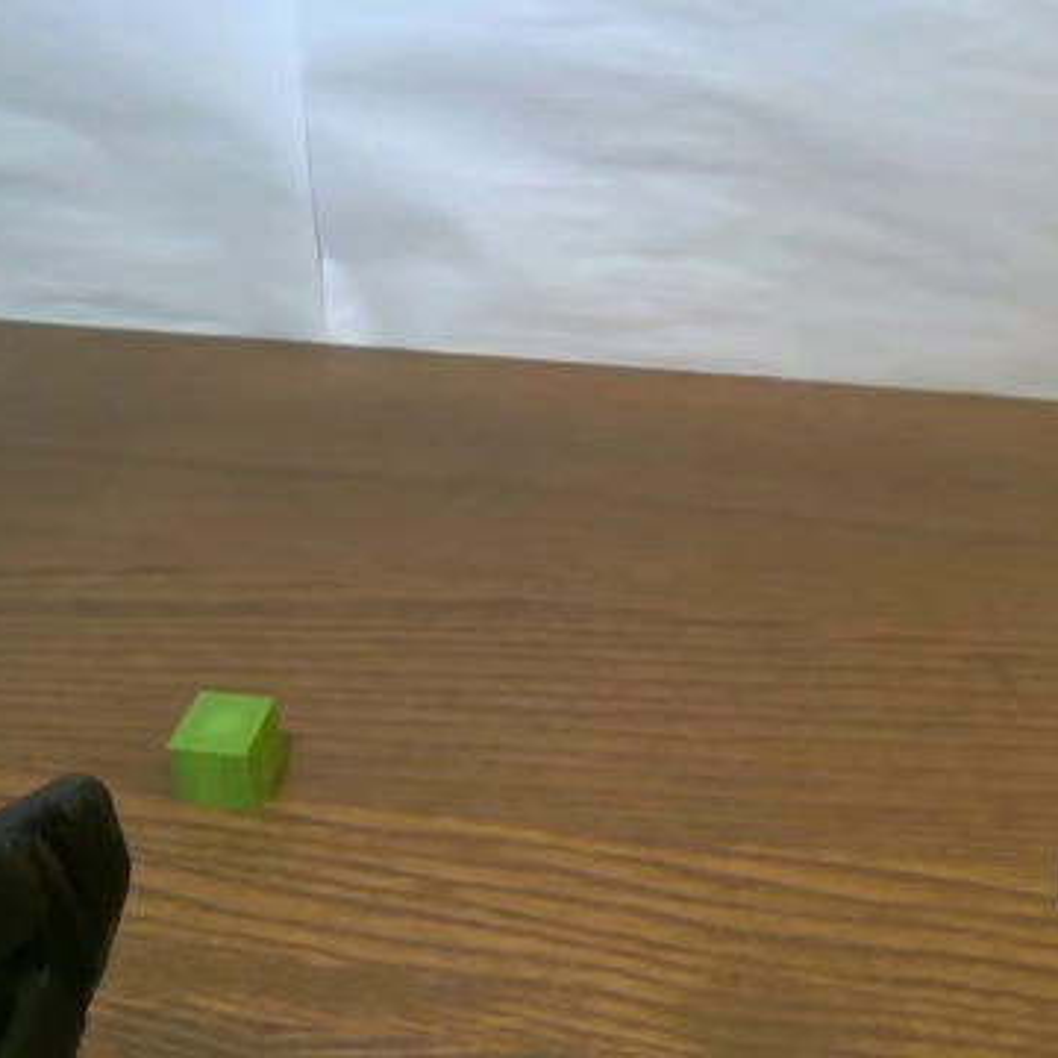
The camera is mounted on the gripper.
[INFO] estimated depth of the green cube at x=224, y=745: 30.2 cm
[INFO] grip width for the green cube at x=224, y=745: 3.6 cm
